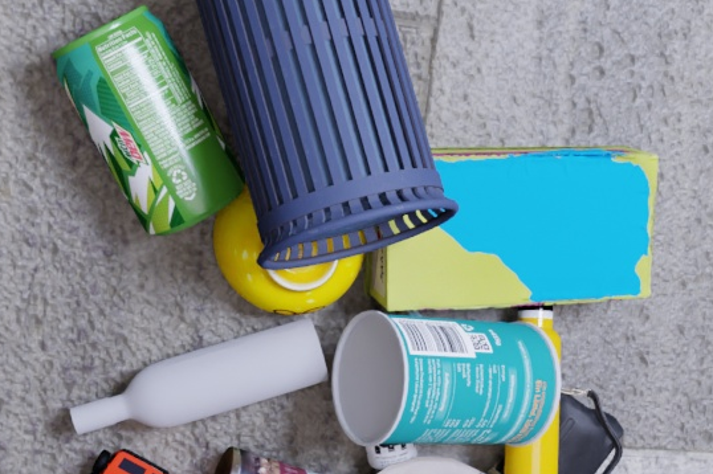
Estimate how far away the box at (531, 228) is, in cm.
95.0
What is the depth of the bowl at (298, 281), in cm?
91.9
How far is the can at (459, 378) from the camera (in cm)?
92.7
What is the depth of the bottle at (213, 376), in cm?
94.2
